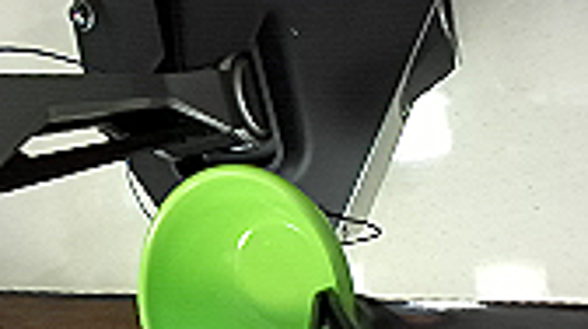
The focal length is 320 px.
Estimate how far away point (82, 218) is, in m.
1.359
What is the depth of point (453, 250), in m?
0.714
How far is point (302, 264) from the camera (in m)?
0.180
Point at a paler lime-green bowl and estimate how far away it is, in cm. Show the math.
Location: (239, 253)
Endpoints: (145, 246), (341, 246)
Apparent span = 341 - 145 = 196 px
Real span ~ 10.6 cm
Distance from the camera = focal length * real span / apparent span = 320 * 10.6 / 196 = 17.3 cm
